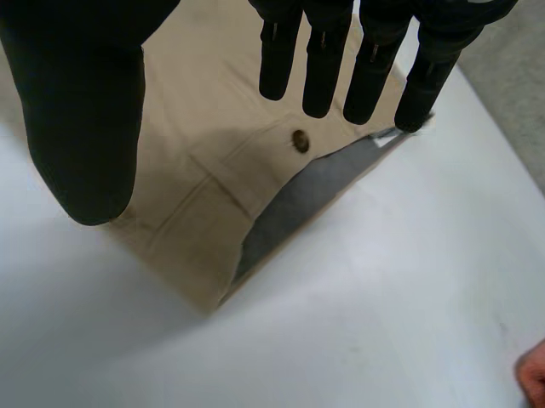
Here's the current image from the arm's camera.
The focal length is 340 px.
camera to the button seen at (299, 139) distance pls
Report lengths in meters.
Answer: 0.286
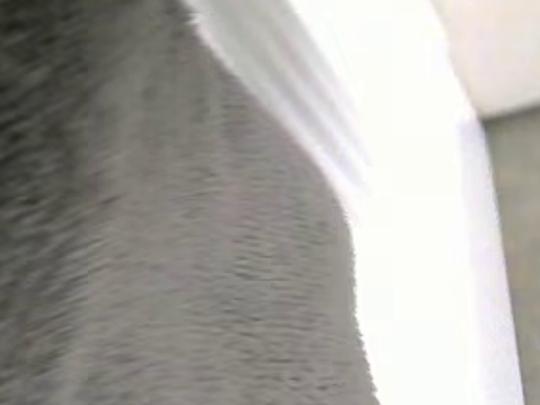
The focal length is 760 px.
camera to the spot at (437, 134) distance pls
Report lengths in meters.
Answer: 0.682
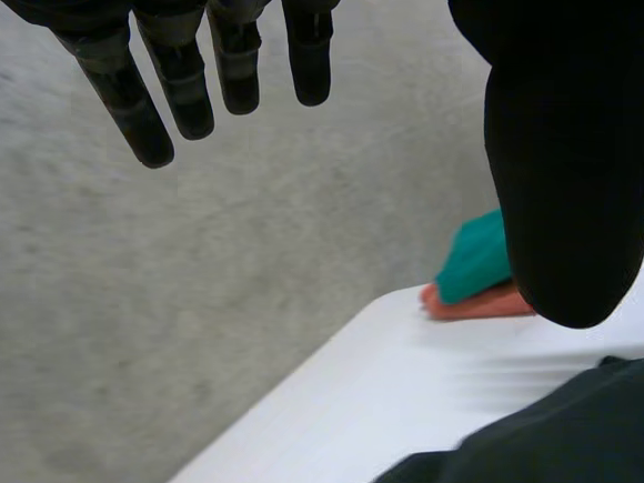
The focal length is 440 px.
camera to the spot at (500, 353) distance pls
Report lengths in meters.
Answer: 0.474
